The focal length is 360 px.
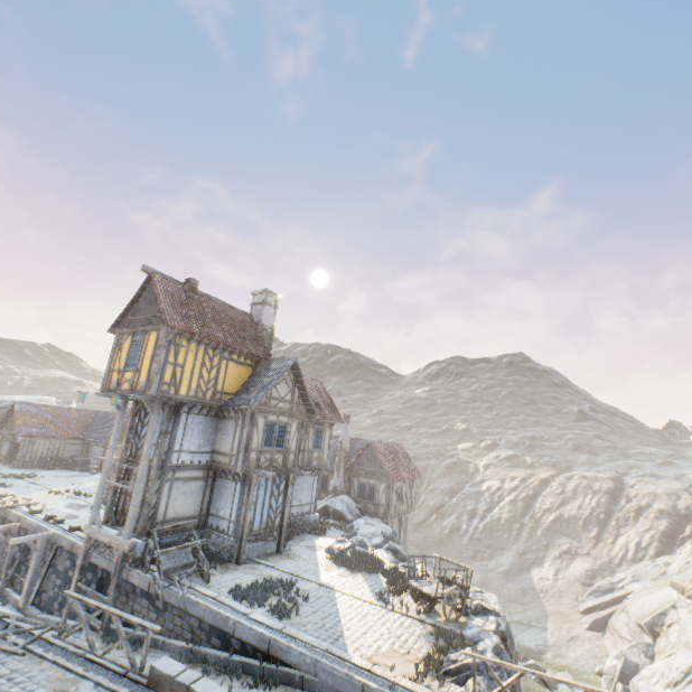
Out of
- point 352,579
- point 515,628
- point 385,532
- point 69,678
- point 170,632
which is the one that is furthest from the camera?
point 515,628

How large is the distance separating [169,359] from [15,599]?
45.7ft

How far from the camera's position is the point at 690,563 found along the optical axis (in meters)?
31.2

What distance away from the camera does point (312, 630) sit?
11576 mm

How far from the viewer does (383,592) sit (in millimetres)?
15067

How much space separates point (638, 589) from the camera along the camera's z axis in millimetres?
33494

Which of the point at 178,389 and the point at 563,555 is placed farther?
the point at 563,555

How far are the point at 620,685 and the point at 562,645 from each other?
608cm

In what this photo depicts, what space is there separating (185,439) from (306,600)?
8.78 metres

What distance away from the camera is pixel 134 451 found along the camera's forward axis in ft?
57.8

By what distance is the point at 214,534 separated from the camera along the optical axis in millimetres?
17337

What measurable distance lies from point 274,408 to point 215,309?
642 cm

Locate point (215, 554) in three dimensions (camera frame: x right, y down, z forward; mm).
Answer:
(-6041, 9688, 16641)

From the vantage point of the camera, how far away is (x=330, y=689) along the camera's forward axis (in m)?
9.70

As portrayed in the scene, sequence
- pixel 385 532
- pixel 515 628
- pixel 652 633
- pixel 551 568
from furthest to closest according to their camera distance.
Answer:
pixel 551 568 > pixel 515 628 > pixel 652 633 > pixel 385 532

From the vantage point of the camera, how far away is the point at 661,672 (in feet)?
74.0

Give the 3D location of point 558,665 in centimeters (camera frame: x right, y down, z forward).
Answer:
(1641, 2480, 2805)

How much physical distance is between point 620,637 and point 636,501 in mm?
25126

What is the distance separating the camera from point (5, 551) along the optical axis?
63.8ft

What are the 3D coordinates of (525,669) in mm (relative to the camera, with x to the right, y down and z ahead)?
(4164, 7512, 8406)

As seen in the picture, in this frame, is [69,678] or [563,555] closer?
[69,678]

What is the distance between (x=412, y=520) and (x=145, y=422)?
150 ft

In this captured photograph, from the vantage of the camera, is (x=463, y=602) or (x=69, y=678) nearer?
(x=69, y=678)
